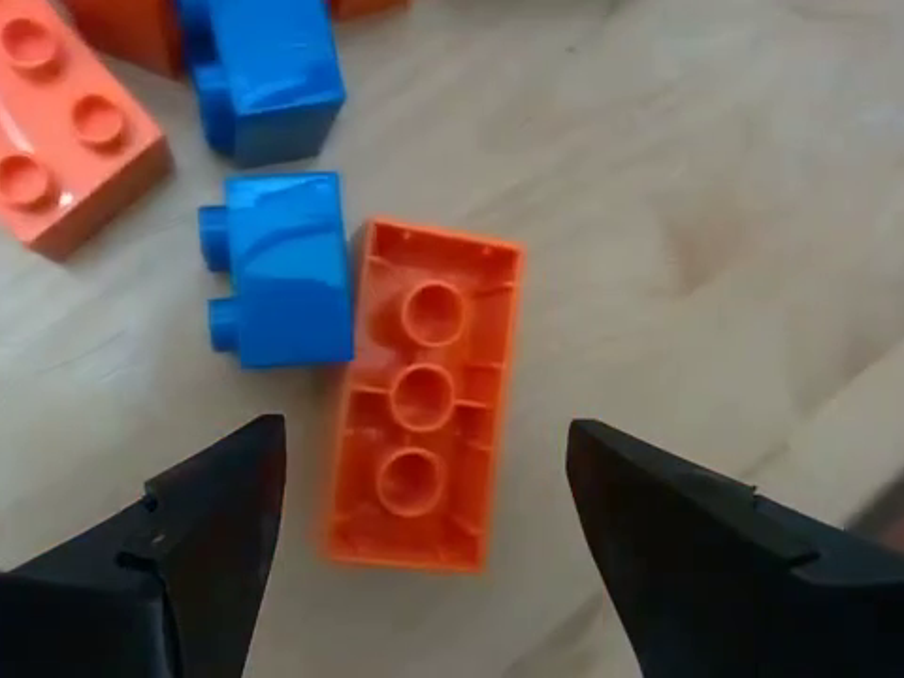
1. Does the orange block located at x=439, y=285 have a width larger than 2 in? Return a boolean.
false
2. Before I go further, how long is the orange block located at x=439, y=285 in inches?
2.5
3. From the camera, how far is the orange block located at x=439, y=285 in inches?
4.4
